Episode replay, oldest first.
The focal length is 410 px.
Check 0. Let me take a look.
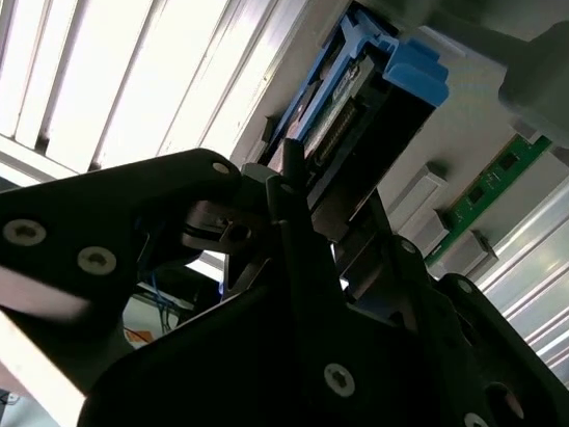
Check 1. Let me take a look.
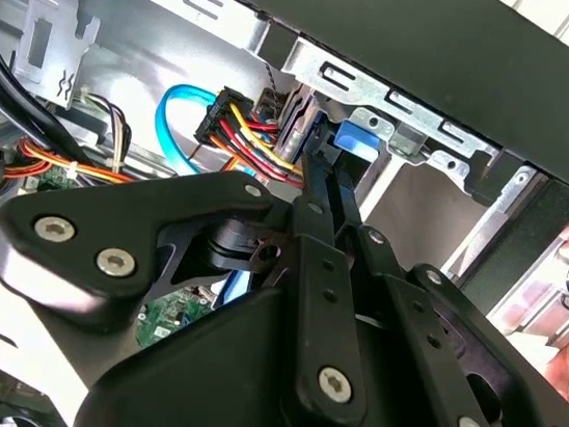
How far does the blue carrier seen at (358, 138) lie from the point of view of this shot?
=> I'd estimate 15.1 centimetres.
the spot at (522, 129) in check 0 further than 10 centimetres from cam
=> yes
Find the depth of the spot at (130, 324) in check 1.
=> Looks like 7.2 centimetres.
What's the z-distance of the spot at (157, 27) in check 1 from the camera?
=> The depth is 28.1 centimetres.
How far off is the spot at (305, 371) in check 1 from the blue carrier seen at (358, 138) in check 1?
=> Around 10.4 centimetres.
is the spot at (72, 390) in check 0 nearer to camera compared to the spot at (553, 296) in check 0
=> yes
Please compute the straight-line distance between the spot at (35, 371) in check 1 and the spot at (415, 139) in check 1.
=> Just about 13.6 centimetres.
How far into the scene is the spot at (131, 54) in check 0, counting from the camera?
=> 26.1 centimetres from the camera.
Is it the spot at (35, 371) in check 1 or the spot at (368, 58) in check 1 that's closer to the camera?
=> The closer one is the spot at (35, 371) in check 1.
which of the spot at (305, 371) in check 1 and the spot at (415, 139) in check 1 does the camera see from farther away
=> The more distant is the spot at (415, 139) in check 1.
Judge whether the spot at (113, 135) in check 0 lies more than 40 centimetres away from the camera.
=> no
